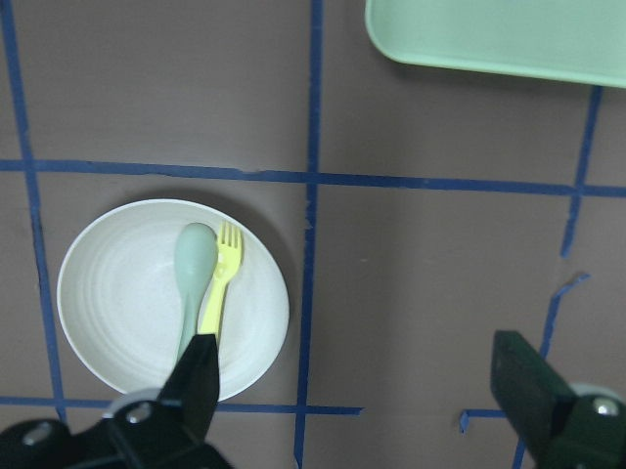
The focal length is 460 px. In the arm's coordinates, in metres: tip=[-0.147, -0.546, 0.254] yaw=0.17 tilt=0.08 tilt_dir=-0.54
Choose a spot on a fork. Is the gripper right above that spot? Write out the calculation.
Fork: at (229, 238)
Where the gripper would land: (321, 203)
Offset right in the image: about -0.082 m
Offset up in the image: about -0.028 m
Image right, in the arm's axes = (cos(yaw), sin(yaw)) = (cos(0.17), sin(0.17)) = (0.986, 0.169)
Image up, in the arm's axes = (-sin(yaw), cos(yaw)) = (-0.169, 0.986)
Move = offset right * image right + offset up * image up = -0.082 * (0.986, 0.169) + (-0.028) * (-0.169, 0.986) = (-0.076, -0.041) m
New position = tip + move = (-0.147, -0.546) + (-0.076, -0.041) = (-0.223, -0.587) m
Distance to move = sqrt((-0.076)^2 + (-0.041)^2) = 0.086 m
Lined up (within 0.02 m)? 0.086 >= 0.02, so no
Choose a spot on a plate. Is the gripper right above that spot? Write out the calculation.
Plate: at (118, 300)
Where the gripper would land: (321, 203)
Offset right in the image: about -0.190 m
Offset up in the image: about -0.086 m
Image right, in the arm's axes = (cos(yaw), sin(yaw)) = (cos(0.17), sin(0.17)) = (0.986, 0.169)
Image up, in the arm's axes = (-sin(yaw), cos(yaw)) = (-0.169, 0.986)
Move = offset right * image right + offset up * image up = -0.190 * (0.986, 0.169) + (-0.086) * (-0.169, 0.986) = (-0.173, -0.117) m
New position = tip + move = (-0.147, -0.546) + (-0.173, -0.117) = (-0.320, -0.663) m
Distance to move = sqrt((-0.173)^2 + (-0.117)^2) = 0.209 m
Lined up (within 0.02 m)? 0.209 >= 0.02, so no
